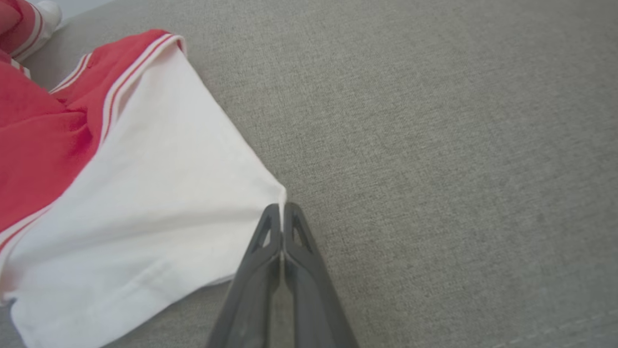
From the lens, pixel 5,43 is about 20.3 centimeters away.
The depth of the white sleeve @ 147,206 is 12.0 centimeters.
Along the camera's viewing axis, pixel 279,3 is 21.4 centimeters out.
When pixel 544,256 and pixel 27,133 are compared by distance to the camera, the closer is pixel 544,256.
